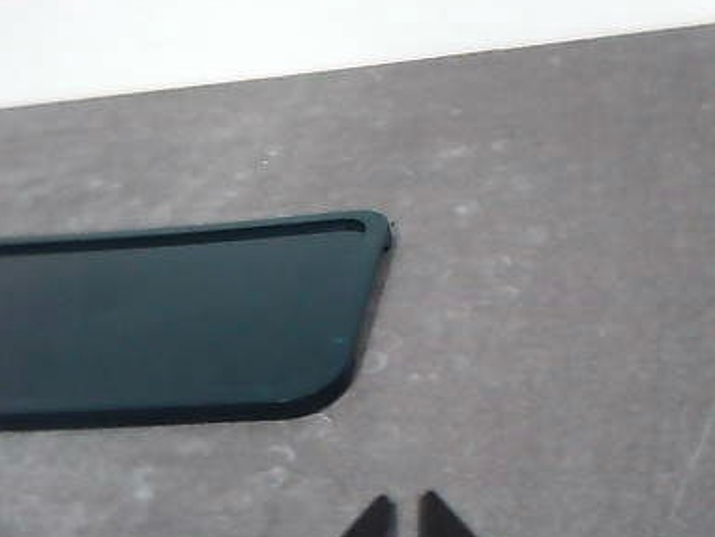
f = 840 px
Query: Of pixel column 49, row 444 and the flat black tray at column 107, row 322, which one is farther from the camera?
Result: the flat black tray at column 107, row 322
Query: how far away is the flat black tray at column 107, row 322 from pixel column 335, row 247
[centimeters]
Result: 11.9 centimeters
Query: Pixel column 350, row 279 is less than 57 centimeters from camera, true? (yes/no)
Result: yes
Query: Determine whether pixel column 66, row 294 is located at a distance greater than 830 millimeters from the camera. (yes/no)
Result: no
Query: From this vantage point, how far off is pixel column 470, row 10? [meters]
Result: 0.683 meters
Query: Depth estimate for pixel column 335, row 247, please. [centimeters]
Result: 44.2 centimeters
